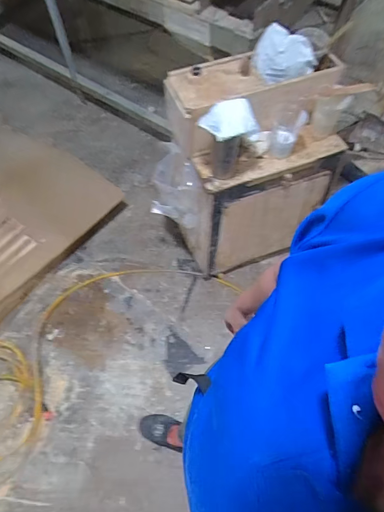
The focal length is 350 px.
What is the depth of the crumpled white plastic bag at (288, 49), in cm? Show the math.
Edges: (251, 58), (316, 58)
True size ≈ 19.7 cm
Size in the image = 316 - 251 = 65 px
Depth = focal length · true size / size in the image = 350 · 19.7 / 65 = 106.1 cm
